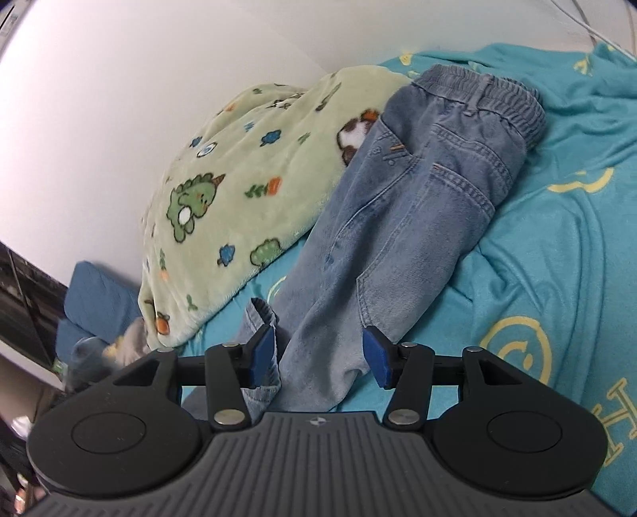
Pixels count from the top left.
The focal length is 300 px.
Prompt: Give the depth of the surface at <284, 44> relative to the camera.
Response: 96.5 cm.

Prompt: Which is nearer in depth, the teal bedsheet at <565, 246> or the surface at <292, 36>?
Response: The teal bedsheet at <565, 246>, it seems.

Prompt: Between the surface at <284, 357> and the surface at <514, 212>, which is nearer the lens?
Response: The surface at <514, 212> is the nearer one.

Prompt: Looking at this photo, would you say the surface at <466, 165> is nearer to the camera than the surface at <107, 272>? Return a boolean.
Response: True

